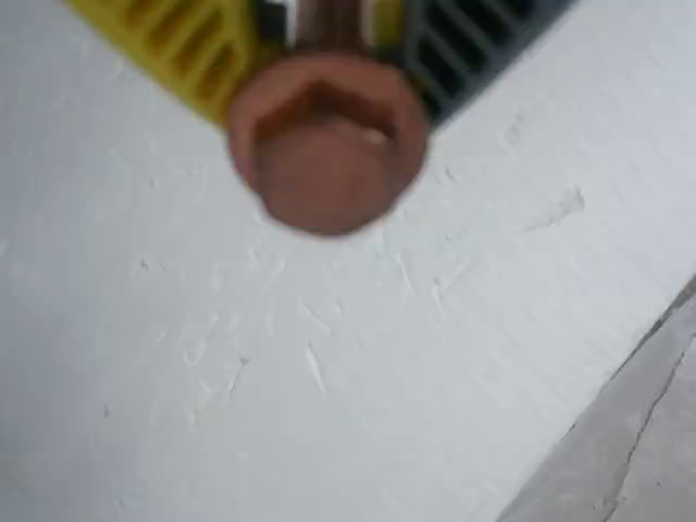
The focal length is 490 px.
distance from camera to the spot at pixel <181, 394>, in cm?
28.6
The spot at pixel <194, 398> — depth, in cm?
28.5
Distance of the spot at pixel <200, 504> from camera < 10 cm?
No
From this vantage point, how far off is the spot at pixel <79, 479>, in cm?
28.5
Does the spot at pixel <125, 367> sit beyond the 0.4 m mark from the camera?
No
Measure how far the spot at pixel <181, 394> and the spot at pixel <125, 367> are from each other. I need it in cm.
3.7
